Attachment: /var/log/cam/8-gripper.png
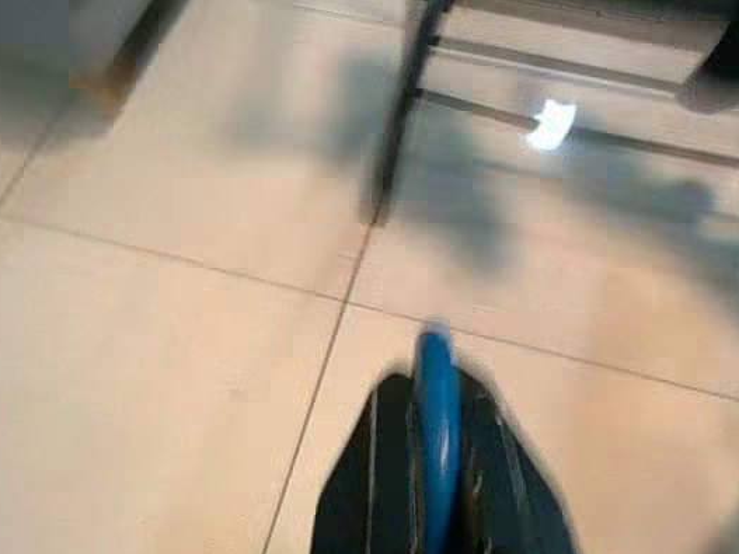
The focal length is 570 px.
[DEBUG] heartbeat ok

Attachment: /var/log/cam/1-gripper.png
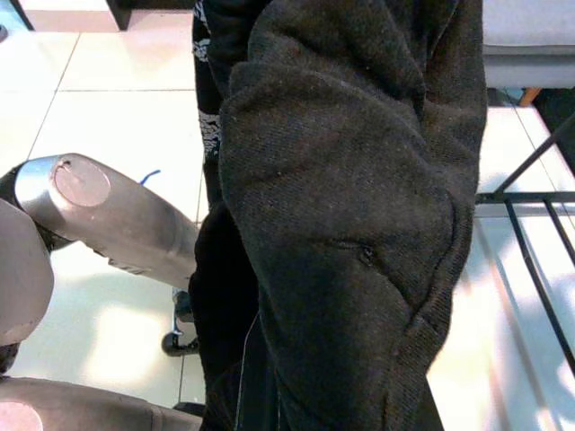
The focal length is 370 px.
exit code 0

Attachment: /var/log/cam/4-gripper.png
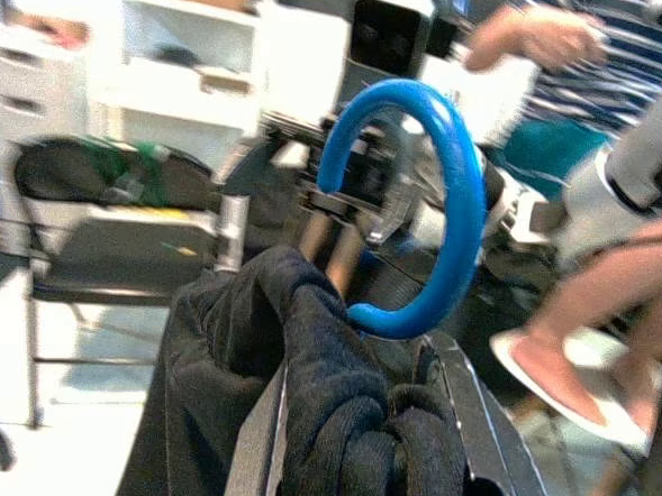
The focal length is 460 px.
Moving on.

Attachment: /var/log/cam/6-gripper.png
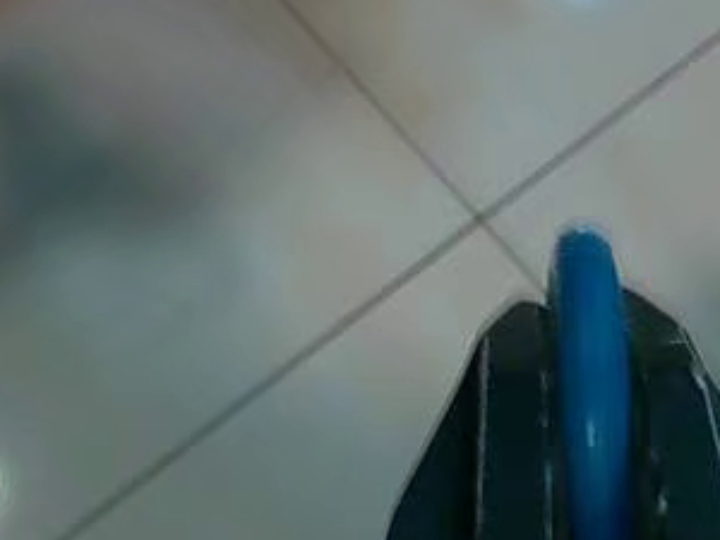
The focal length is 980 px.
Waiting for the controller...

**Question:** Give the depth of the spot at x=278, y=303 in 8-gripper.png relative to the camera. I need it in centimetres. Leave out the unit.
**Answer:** 78.3

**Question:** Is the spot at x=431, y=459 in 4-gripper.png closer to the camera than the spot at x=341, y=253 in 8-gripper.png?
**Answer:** yes

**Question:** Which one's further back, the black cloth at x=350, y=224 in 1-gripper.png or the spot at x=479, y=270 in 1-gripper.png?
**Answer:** spot at x=479, y=270 in 1-gripper.png

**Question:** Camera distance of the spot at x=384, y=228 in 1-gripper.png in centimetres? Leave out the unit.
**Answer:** 6.2

